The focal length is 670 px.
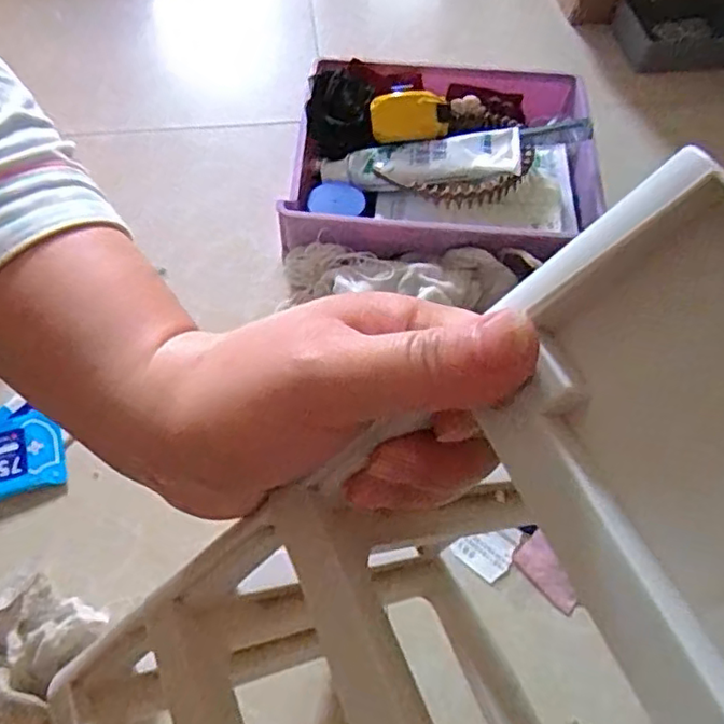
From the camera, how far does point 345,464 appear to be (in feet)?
0.68

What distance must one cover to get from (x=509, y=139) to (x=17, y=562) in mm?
470

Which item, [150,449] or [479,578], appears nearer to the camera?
[150,449]

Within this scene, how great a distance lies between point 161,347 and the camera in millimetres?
207

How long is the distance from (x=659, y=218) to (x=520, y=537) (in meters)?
0.35

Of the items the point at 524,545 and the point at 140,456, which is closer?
the point at 140,456

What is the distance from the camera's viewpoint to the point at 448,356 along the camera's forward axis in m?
0.17

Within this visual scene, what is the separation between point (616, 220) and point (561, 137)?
42.7cm

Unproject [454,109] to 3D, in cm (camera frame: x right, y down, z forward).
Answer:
(8.3, -23.0, 59.0)

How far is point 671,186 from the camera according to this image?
0.15 m

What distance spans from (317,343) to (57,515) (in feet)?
1.19

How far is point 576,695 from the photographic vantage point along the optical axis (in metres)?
0.43

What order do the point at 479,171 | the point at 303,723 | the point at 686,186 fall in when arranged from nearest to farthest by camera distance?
the point at 686,186 → the point at 303,723 → the point at 479,171

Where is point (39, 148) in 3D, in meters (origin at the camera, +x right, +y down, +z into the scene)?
(-0.119, -0.079, 0.238)

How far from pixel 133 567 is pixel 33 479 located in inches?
3.71

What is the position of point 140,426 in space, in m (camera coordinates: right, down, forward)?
(-0.064, 0.018, 0.197)

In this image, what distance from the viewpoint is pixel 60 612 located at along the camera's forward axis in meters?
0.41

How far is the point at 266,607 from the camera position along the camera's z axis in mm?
293

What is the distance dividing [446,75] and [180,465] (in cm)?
52.1

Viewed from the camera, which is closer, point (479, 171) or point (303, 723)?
point (303, 723)

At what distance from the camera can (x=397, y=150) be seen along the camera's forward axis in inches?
21.37

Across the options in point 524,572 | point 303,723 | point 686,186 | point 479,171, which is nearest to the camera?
point 686,186

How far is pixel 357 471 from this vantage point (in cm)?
20.7
